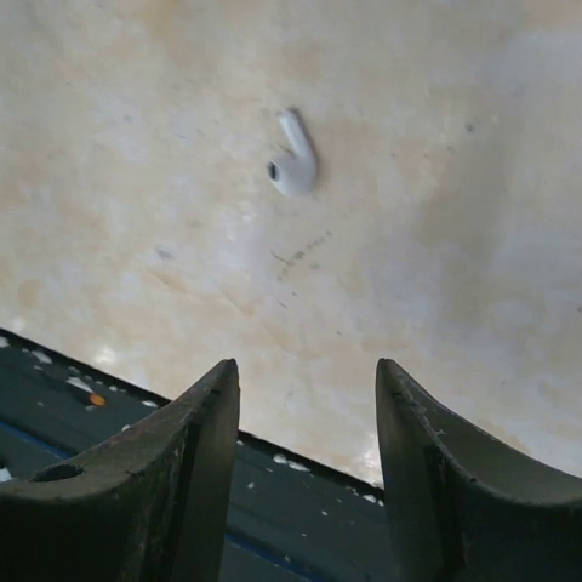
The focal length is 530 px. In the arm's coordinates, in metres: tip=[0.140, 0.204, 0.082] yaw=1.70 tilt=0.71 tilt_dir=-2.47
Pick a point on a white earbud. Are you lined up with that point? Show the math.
White earbud: pixel (294, 166)
Going straight down, the gripper lands at: (378, 305)
Error right in the picture ≈ -0.033 m
Error up in the picture ≈ 0.053 m
Picture right, in the arm's axes = (cos(yaw), sin(yaw)) = (cos(1.70), sin(1.70)) = (-0.129, 0.992)
Picture up, in the arm's axes = (-sin(yaw), cos(yaw)) = (-0.992, -0.129)
Move = error right · picture right + error up · picture up = -0.033 · (-0.129, 0.992) + 0.053 · (-0.992, -0.129) = (-0.048, -0.040) m
Target = tip + move = (0.140, 0.204) + (-0.048, -0.040) = (0.092, 0.164) m
Distance to move = √((-0.048)² + (-0.040)²) = 0.062 m
Lined up (within 0.02 m)? 0.062 ≥ 0.02, so no
